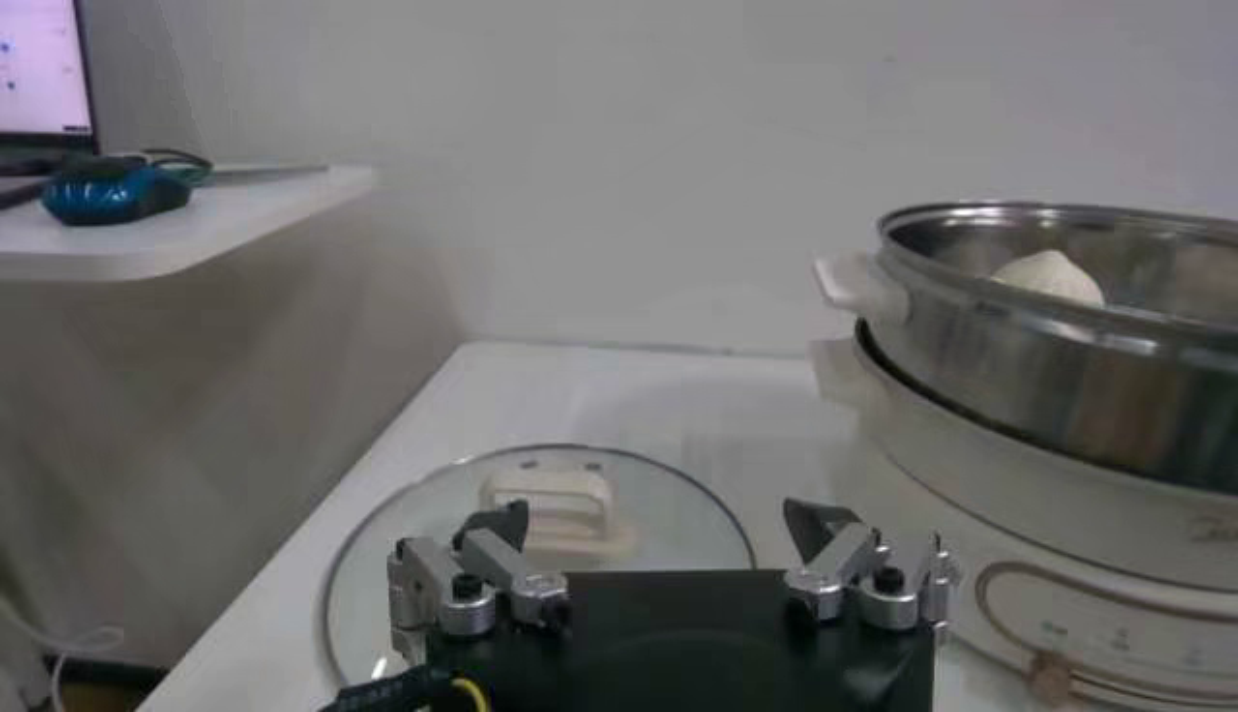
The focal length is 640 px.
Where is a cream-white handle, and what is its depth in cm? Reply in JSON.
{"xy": [861, 291], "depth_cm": 37.1}
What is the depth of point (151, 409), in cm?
88.2
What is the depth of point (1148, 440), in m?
0.273
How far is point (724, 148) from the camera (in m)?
0.667
